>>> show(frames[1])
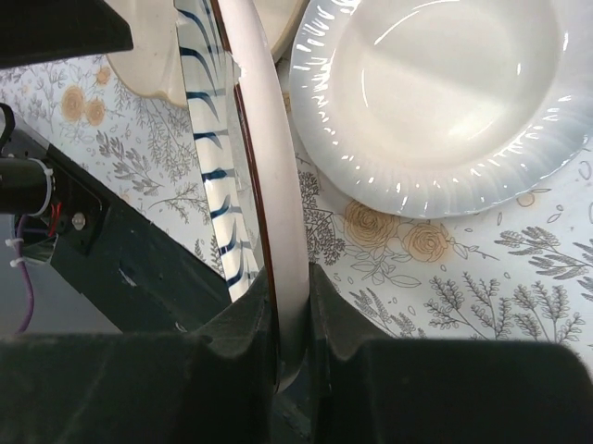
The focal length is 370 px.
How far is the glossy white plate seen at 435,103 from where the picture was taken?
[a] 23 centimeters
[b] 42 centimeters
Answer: a
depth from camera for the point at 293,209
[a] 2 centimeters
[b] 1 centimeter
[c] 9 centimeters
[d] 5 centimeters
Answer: c
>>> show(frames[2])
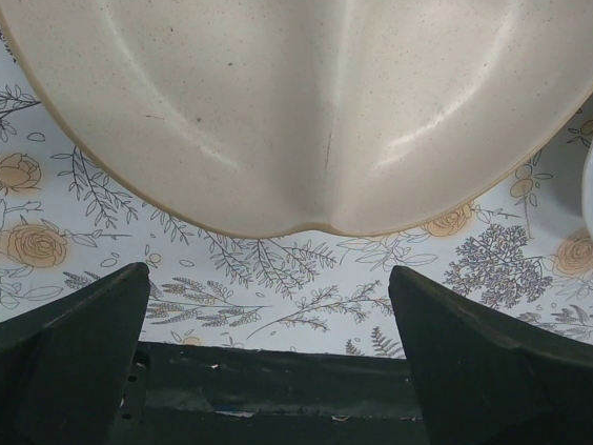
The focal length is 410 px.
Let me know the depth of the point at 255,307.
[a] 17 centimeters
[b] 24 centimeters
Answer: b
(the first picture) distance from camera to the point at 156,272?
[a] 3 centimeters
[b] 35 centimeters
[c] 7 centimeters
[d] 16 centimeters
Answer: b
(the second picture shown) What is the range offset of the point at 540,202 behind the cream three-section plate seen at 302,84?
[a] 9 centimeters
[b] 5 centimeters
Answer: a
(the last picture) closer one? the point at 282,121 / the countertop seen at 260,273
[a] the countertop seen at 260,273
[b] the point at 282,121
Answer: b
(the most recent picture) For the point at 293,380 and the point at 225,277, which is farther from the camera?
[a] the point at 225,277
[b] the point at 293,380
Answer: b
